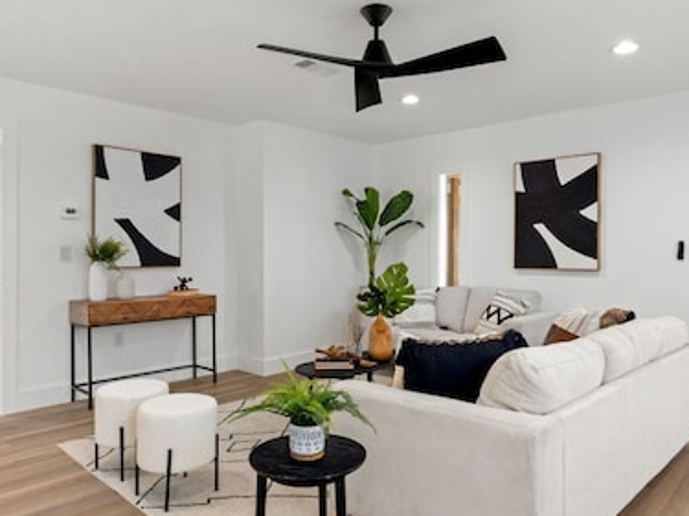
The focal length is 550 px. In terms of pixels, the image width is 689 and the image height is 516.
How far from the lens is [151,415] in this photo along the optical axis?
2.71 meters

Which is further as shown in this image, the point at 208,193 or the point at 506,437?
the point at 208,193

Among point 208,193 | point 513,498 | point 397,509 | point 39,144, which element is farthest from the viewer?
point 208,193

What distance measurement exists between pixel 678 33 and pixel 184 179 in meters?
4.12

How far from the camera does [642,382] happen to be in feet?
8.04

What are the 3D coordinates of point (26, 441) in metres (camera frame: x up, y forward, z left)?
(-1.20, 3.60, 2.07)

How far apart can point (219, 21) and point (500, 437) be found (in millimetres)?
2639

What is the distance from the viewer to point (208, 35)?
11.0 ft

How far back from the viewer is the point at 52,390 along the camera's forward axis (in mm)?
4451

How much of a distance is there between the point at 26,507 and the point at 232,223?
11.2 ft

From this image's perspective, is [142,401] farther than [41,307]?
No

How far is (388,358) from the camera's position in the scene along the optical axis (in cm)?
375

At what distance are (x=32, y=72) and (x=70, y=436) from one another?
2594mm

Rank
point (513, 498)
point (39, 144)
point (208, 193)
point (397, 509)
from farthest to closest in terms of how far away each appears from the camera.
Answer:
point (208, 193), point (39, 144), point (397, 509), point (513, 498)

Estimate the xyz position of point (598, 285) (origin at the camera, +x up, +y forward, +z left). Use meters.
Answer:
(-0.25, 4.92, -2.26)

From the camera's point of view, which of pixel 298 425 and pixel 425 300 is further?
pixel 425 300

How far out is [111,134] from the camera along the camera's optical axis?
15.8 ft

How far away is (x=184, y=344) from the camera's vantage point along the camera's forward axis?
210 inches

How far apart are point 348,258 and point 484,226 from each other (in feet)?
5.23

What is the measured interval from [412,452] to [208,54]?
113 inches

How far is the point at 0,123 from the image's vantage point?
415 cm

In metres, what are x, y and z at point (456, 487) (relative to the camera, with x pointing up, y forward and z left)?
(-0.78, 1.87, -0.38)

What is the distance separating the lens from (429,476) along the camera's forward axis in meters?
1.95
